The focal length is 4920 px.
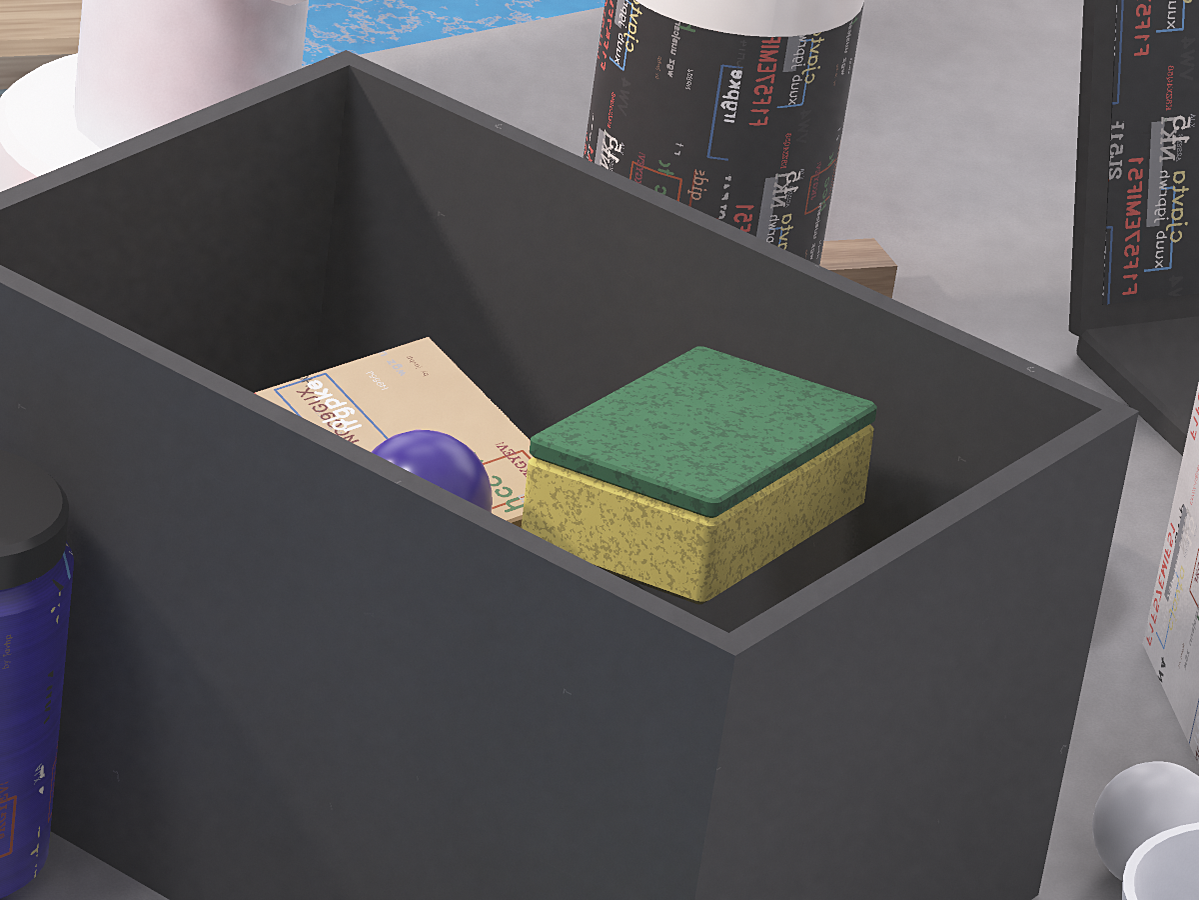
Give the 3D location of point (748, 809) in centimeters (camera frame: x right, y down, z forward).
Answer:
(4.0, 9.6, 131.7)

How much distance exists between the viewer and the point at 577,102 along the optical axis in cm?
195.2

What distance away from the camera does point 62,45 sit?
2.45 m

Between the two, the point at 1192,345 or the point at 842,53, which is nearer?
the point at 842,53

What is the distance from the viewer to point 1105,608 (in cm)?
165.9

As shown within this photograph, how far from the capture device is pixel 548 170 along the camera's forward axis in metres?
1.52

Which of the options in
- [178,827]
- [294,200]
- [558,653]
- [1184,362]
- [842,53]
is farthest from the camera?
[1184,362]

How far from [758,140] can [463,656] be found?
383mm

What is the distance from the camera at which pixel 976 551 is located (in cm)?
136.9

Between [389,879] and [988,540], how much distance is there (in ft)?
0.63

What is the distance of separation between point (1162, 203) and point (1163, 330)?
0.05 m

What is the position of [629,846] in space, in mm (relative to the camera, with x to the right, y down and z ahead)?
(8, 106, 1320)

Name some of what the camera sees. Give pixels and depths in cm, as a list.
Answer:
- ball [1142,809]: 149.1 cm

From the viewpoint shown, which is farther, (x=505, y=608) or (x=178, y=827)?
(x=178, y=827)

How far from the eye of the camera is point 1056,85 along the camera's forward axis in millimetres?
2025

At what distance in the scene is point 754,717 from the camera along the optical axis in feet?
4.26

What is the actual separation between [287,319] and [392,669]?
256 millimetres

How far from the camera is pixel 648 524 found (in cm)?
138.2
